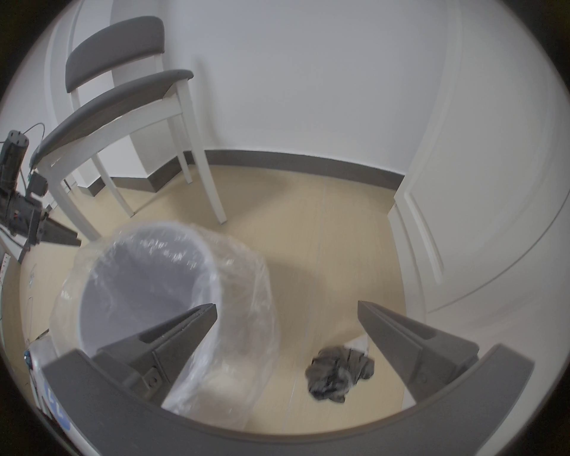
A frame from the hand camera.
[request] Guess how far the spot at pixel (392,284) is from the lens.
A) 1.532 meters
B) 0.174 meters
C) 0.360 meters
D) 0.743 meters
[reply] C) 0.360 meters
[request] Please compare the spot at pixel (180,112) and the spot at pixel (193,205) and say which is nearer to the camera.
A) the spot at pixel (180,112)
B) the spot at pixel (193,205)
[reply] A) the spot at pixel (180,112)
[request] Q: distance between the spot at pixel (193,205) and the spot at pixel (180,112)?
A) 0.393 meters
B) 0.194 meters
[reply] A) 0.393 meters
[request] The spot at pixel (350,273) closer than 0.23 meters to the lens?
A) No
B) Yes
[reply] A) No
